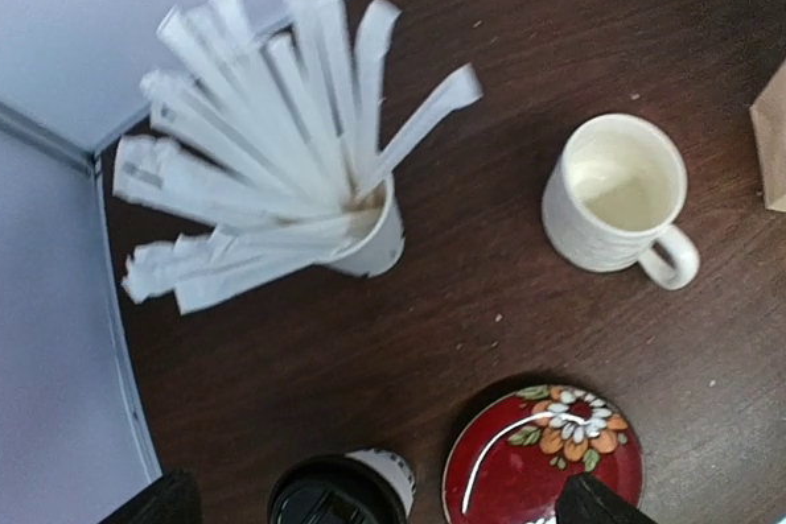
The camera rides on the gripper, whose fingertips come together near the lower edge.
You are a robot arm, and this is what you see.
Query: Which way should you move, and how far in each direction, so you point directly at the cup @ 614,197?
Result: The move is 0.192 m right and 0.010 m up.
Query: From the tips of the fingers, how far forward along the approach axis is the cup @ 614,197?
Result: Looks like 0.259 m.
